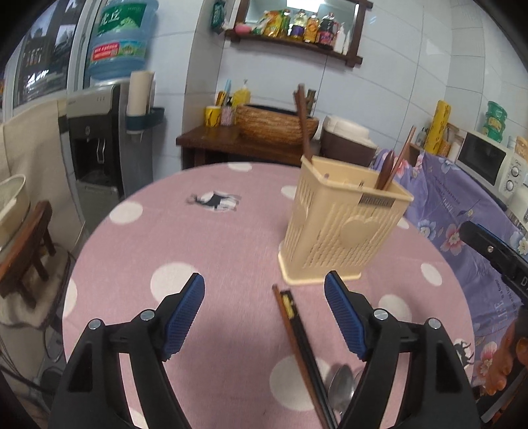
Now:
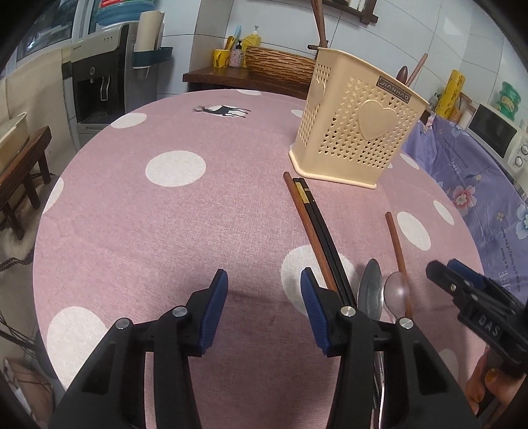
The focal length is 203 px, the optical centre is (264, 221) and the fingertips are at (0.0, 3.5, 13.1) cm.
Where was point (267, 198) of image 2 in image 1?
[258, 316]
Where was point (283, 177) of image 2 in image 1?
[272, 290]
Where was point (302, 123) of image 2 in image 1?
[288, 237]
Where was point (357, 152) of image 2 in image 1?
[341, 257]
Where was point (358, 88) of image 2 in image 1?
[340, 210]
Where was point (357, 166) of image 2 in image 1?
[341, 266]
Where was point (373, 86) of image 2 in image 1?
[355, 205]
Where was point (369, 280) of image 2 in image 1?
[342, 376]
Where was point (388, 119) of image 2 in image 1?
[370, 229]
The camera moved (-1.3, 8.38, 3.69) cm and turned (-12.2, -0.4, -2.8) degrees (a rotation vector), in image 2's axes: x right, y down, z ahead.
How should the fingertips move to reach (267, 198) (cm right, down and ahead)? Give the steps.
In image 1: (258, 316)
Lens distortion: too large to triangulate
Estimated depth ≈ 20.0 cm
Right of the camera = (x − centre x) × depth ÷ focal length = (267 − 264) × 20.0 ÷ 203 = 0.3 cm
Down from the camera = (y − centre y) × depth ÷ focal length = (198 − 221) × 20.0 ÷ 203 = -2.3 cm
From the fingertips = (right, down, depth) − fingertips = (0.3, -2.3, 20.0) − (0.0, 3.5, 13.1) = (0.3, -5.8, 6.9) cm
Is that point where the fingertips would close? no
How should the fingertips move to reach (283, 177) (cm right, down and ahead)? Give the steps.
In image 1: (272, 290)
Lens distortion: small
Corrected for the turn = (272, 290) rotated by (12.2, 0.4, 2.8) degrees = (271, 245)
Disparity in y = 245 − 177 = 68 px
Pixels from centre = 245 − 221 = 24 px
Depth = (focal length × move down − pixels from centre × move ahead) ÷ disparity = (203 × 8.38 − 24 × 3.69) ÷ 68 = (1701.14 − 88.56) ÷ 68 = 1612.58 ÷ 68 = 23.7 cm
Right of the camera = (x − centre x) × depth ÷ focal length = (283 − 264) × 23.7 ÷ 203 = 2.2 cm
Down from the camera = (y − centre y) × depth ÷ focal length = (177 − 221) × 23.7 ÷ 203 = -5.1 cm
From the fingertips = (right, down, depth) − fingertips = (2.2, -5.1, 23.7) − (0.0, 3.5, 13.1) = (2.2, -8.6, 10.6) cm
Is that point where the fingertips would close? no
